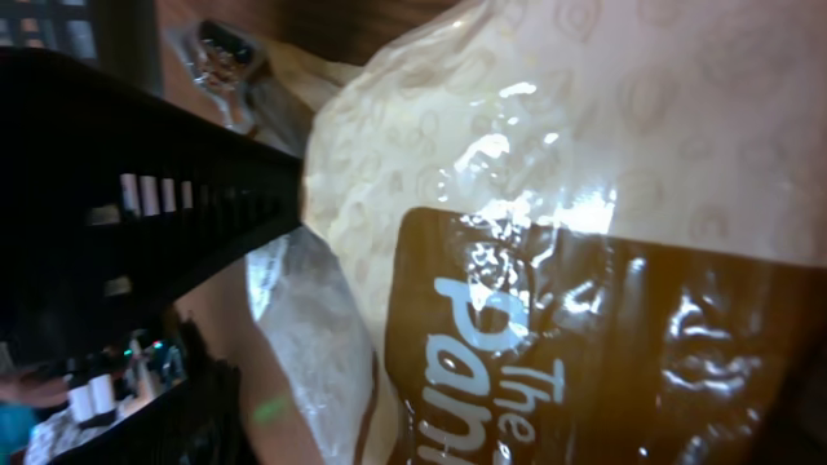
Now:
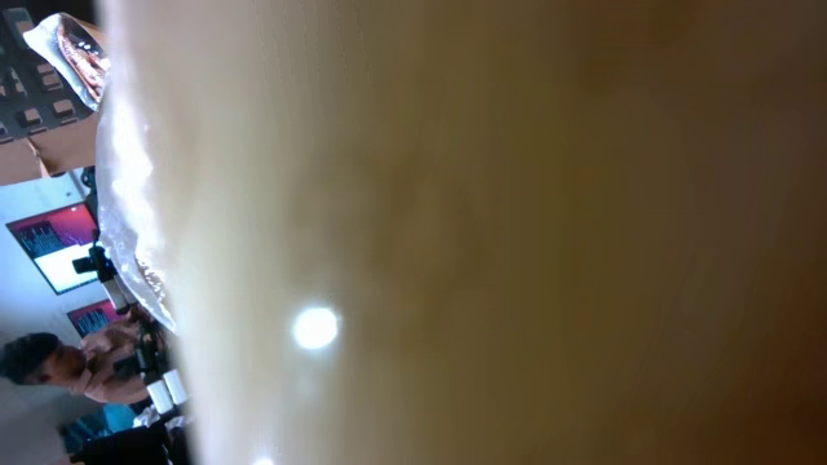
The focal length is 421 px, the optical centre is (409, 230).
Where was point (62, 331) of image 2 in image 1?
out of view
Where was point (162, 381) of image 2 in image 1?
[88, 386]
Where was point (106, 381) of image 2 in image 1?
[21, 380]
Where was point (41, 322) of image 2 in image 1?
out of view
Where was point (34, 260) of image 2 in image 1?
out of view
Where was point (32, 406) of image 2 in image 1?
out of view
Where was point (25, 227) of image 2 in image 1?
out of view
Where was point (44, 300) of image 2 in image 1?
out of view
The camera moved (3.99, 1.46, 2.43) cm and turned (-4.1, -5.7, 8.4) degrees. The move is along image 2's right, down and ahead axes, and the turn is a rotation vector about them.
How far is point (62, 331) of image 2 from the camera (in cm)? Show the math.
Same point in image 1: out of view, so can't triangulate
Depth by eye ~ 213.3 cm
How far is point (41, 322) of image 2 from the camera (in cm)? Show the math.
Same point in image 1: out of view, so can't triangulate
Depth by eye ~ 208.9 cm
